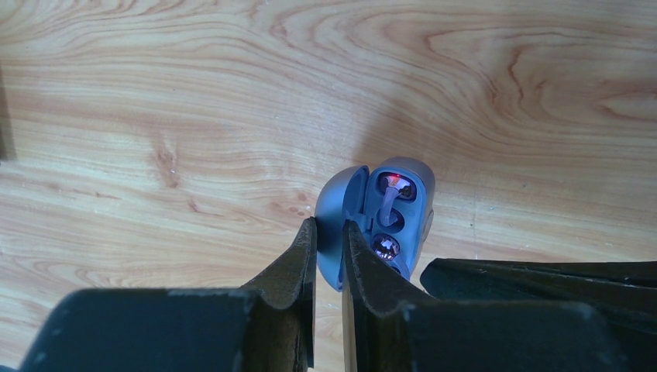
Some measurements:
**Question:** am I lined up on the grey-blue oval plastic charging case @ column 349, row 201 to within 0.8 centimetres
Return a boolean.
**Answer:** false

